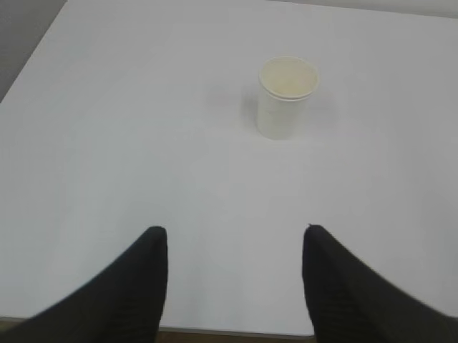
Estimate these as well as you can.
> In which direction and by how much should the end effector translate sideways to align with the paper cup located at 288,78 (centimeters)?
Right by 7.2 centimeters
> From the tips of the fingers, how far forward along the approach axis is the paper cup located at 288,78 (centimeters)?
About 35.9 centimeters
